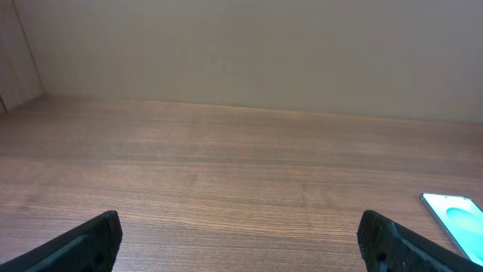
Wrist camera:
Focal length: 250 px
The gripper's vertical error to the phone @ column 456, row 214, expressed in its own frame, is 17.4 centimeters down.
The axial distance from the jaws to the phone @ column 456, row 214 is 18.6 centimeters.
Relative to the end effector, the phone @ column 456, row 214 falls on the right.
